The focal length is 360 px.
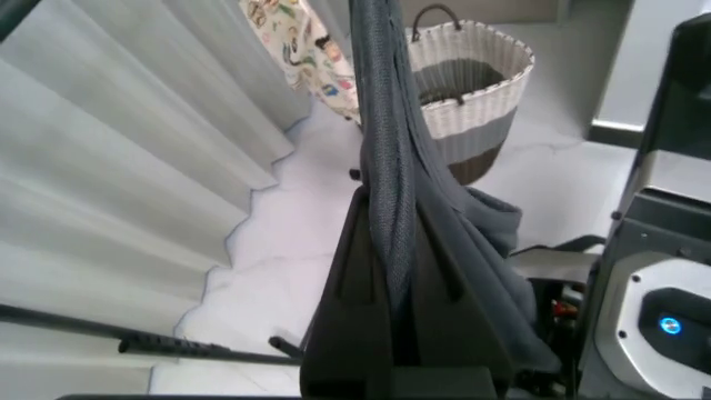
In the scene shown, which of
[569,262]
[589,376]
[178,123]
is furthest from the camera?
[178,123]

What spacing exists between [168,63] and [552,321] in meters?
1.31

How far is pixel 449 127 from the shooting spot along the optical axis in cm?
99.6

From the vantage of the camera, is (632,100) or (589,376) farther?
(632,100)

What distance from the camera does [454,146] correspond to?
3.536 feet

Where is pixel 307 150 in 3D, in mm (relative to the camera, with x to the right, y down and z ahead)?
(-205, -239, 1629)

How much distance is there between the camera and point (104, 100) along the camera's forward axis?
100.1cm

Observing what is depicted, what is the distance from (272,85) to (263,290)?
843 millimetres

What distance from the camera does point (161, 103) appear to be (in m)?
1.13

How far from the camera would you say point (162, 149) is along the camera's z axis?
1181 millimetres

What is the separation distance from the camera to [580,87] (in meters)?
1.30

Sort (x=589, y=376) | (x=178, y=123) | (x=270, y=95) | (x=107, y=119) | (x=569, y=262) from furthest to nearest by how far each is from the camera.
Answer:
1. (x=270, y=95)
2. (x=178, y=123)
3. (x=107, y=119)
4. (x=569, y=262)
5. (x=589, y=376)

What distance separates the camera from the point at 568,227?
111.3cm

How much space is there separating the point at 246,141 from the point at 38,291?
80.5cm

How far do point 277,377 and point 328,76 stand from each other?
102.0 cm

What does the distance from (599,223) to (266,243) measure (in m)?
1.19

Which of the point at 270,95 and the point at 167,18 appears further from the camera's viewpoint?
the point at 270,95

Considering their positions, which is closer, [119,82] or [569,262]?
[569,262]

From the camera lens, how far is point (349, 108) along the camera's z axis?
2.641 feet

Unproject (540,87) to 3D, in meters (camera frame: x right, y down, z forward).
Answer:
(0.708, -0.439, 1.345)

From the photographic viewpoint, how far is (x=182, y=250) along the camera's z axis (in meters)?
1.33

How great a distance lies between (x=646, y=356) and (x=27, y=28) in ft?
4.11

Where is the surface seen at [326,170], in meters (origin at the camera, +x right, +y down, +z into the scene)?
(-0.114, -0.141, 1.546)
